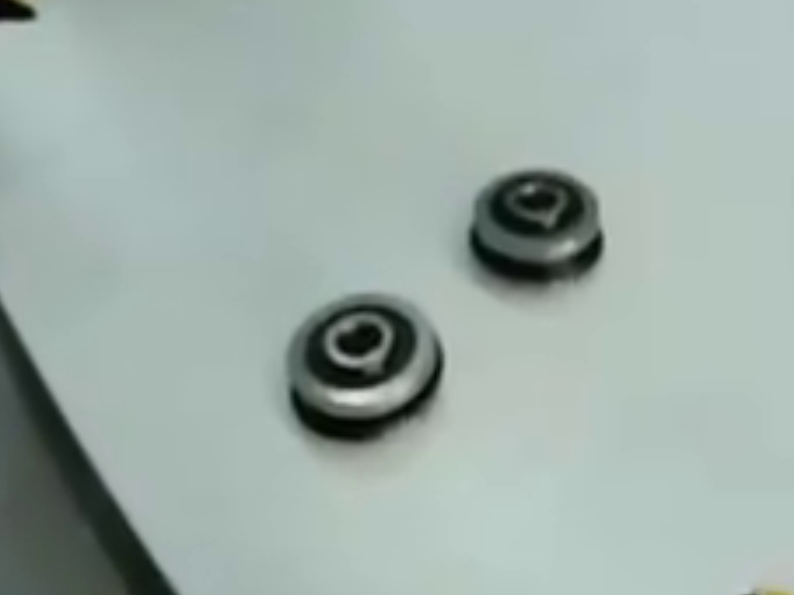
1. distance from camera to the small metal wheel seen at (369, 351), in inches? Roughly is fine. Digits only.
8
